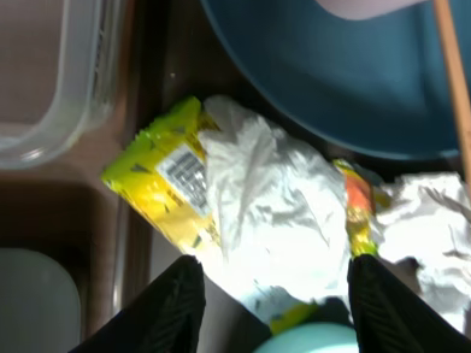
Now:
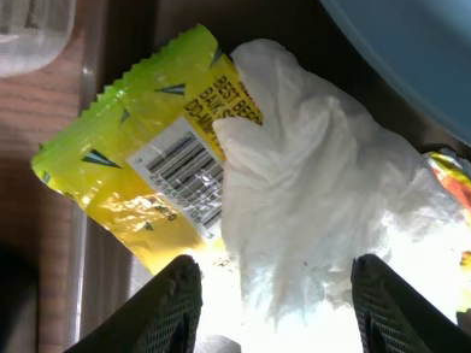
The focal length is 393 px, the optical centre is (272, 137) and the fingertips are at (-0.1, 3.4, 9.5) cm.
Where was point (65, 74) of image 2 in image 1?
[109, 131]
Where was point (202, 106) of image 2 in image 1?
[195, 136]
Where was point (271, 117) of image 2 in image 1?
[227, 128]
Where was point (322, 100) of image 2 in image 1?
[254, 118]
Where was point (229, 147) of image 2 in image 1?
[208, 144]
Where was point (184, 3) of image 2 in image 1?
[178, 85]
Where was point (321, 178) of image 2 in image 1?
[258, 158]
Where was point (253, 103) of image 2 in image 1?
[218, 124]
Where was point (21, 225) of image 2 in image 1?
[78, 231]
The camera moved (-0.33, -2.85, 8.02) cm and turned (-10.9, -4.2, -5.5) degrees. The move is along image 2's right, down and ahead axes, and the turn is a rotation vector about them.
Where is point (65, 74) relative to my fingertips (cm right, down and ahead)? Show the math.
Same point in image 1: (109, 131)
Lens distortion: small
Corrected for the turn = (109, 131) rotated by (10.9, 4.2, 5.5) degrees = (143, 42)
Parallax in x = 143 - 65 = 78 px
Pixels from centre = 143 - 272 = -129 px
Depth = (focal length · move right - pixels from centre · move ahead) / parallax = (393 · (-0.33) - (-129) · 8.02) / 78 = (-129.69 - (-1034.58)) / 78 = 904.89 / 78 = 11.6 cm
Right of the camera = (x - centre x) · depth / focal length = (65 - 272) · 11.6 / 393 = -6.1 cm
Down from the camera = (y - centre y) · depth / focal length = (74 - 137) · 11.6 / 393 = -1.9 cm
Offset = (right, down, depth) - fingertips = (-6.1, -1.9, 11.6) - (-0.1, 3.4, 9.5) = (-6.0, -5.3, 2.1) cm
Is that point where the fingertips would close? no
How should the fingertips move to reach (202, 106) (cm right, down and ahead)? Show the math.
Same point in image 1: (195, 136)
Lens distortion: small
Corrected for the turn = (195, 136) rotated by (10.9, 4.2, 5.5) degrees = (227, 55)
Parallax in y = 55 - 106 = -51 px
Pixels from centre = 55 - 137 = -82 px
Depth = (focal length · move down - pixels from centre · move ahead) / parallax = (393 · (-2.85) - (-82) · 8.02) / (-51) = (-1120.05 - (-657.64)) / (-51) = -462.41 / (-51) = 9.1 cm
Right of the camera = (x - centre x) · depth / focal length = (202 - 272) · 9.1 / 393 = -1.6 cm
Down from the camera = (y - centre y) · depth / focal length = (106 - 137) · 9.1 / 393 = -0.7 cm
Offset = (right, down, depth) - fingertips = (-1.6, -0.7, 9.1) - (-0.1, 3.4, 9.5) = (-1.5, -4.1, -0.4) cm
Is that point where the fingertips would close? no
